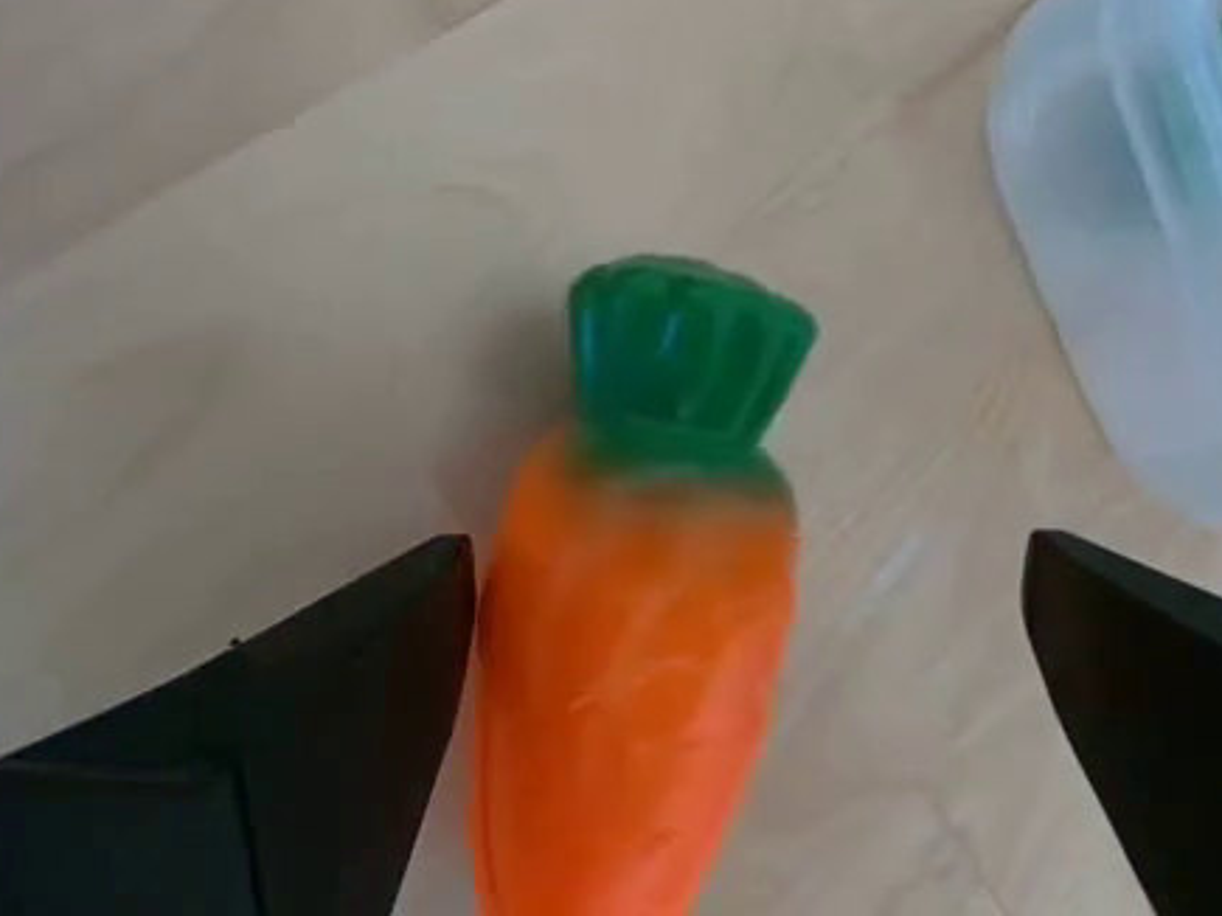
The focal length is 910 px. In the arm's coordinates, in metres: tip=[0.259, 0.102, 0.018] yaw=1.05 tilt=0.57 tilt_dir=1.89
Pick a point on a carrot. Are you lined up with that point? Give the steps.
Carrot: at (644, 554)
Where the gripper would land: (747, 567)
Offset right in the image ≈ -0.015 m
Offset up in the image ≈ 0.003 m
Image right, in the arm's axes = (cos(yaw), sin(yaw)) = (cos(1.05), sin(1.05)) = (0.498, 0.867)
Image up, in the arm's axes = (-sin(yaw), cos(yaw)) = (-0.867, 0.498)
Move = offset right × image right + offset up × image up = -0.015 × (0.498, 0.867) + 0.003 × (-0.867, 0.498) = (-0.010, -0.012) m
New position = tip + move = (0.259, 0.102) + (-0.010, -0.012) = (0.249, 0.090) m
Length of the move = √((-0.010)² + (-0.012)²) = 0.016 m
Lined up (within 0.02 m)? 0.016 < 0.02, so yes
